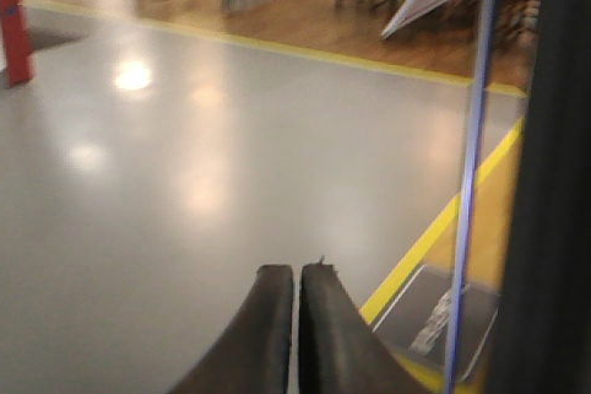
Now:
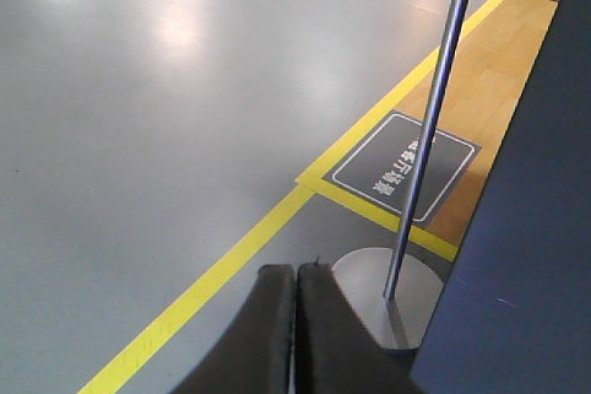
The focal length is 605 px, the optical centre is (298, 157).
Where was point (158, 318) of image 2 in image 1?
out of view
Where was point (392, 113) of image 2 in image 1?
[421, 265]
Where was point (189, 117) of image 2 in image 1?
[223, 285]
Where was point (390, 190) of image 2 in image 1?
[428, 346]
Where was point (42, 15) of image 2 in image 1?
[82, 198]
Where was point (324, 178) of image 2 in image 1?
hidden
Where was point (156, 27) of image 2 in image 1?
[187, 200]
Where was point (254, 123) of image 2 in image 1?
hidden
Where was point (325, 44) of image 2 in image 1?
[347, 201]
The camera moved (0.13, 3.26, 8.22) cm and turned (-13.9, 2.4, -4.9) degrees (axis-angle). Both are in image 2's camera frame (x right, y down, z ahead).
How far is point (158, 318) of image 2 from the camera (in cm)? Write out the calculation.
Match in image 1: out of view, so can't triangulate
Depth by eye ~ 126.2 cm
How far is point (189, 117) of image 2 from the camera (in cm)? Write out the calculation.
Match in image 1: (223, 285)
Lens distortion: small
With the camera's turn undone = (223, 285) rotated by (13.9, -2.4, 4.9) degrees = (194, 129)
Shift in y = 129 - 117 = 12 px
Pixels from centre = 129 - 157 = -28 px
Depth = (focal length * move down - pixels from centre * move ahead) / shift = (605 * 3.26 - (-28) * 8.22) / 12 = (1972.3 - (-230.16)) / 12 = 2202.46 / 12 = 183.5 cm
